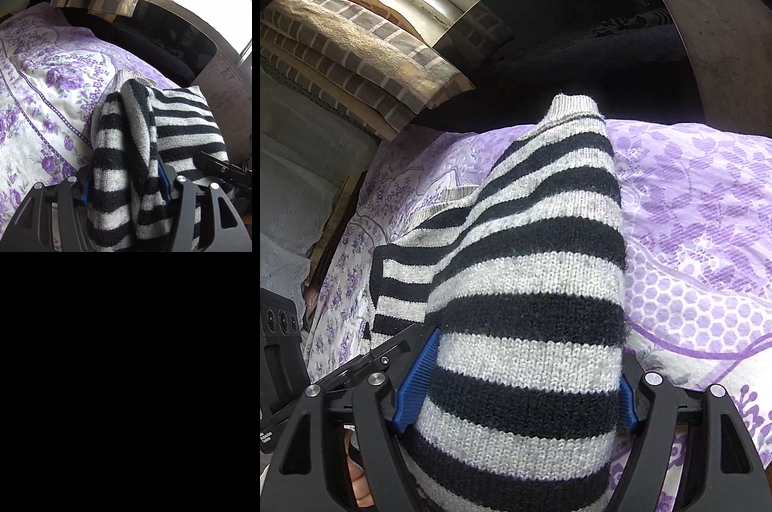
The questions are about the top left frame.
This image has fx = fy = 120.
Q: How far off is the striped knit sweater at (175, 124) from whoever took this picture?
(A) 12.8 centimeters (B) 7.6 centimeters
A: (A) 12.8 centimeters
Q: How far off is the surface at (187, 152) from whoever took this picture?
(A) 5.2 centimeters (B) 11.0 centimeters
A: (B) 11.0 centimeters
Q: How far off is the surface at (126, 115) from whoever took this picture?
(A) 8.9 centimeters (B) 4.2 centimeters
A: (A) 8.9 centimeters
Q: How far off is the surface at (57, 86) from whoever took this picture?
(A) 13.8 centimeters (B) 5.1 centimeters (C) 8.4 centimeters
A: (A) 13.8 centimeters
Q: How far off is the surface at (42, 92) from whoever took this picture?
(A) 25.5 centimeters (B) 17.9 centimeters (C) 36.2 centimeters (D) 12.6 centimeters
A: (D) 12.6 centimeters
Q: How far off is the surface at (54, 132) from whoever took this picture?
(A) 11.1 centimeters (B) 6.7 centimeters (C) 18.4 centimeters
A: (A) 11.1 centimeters
